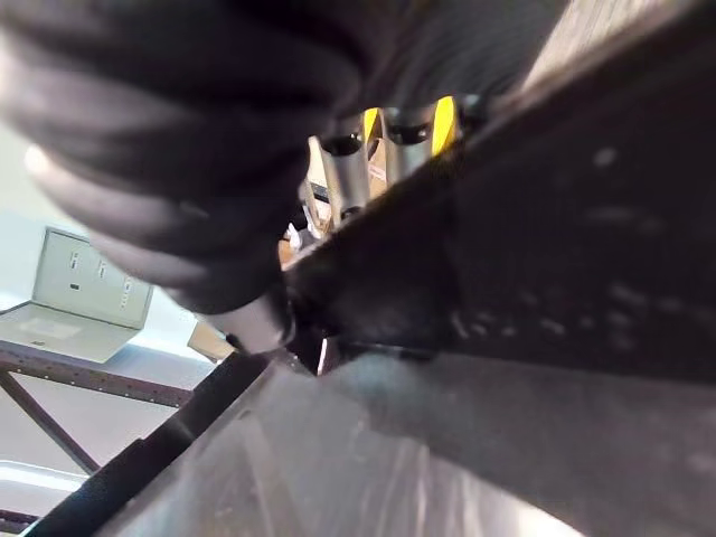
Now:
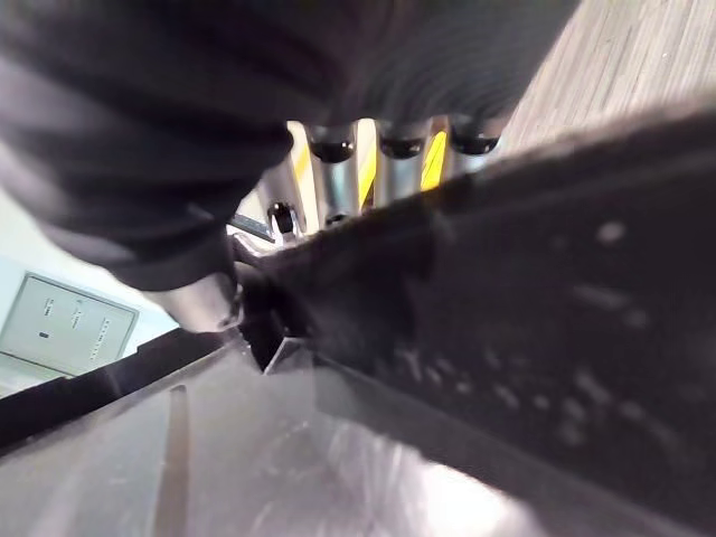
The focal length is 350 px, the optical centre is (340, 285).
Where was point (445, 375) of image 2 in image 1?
on the gripper
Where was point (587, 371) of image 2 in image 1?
on the gripper
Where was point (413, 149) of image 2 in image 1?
on the gripper
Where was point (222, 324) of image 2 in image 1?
on the gripper
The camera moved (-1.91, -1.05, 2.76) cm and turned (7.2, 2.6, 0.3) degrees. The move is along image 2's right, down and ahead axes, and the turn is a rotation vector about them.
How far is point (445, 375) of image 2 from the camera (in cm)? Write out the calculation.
In image 1: it moves with the camera, so can't triangulate
Depth by eye ≈ 7.4 cm
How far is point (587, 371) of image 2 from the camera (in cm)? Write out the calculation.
In image 1: it moves with the camera, so can't triangulate
Depth by eye ≈ 5.1 cm
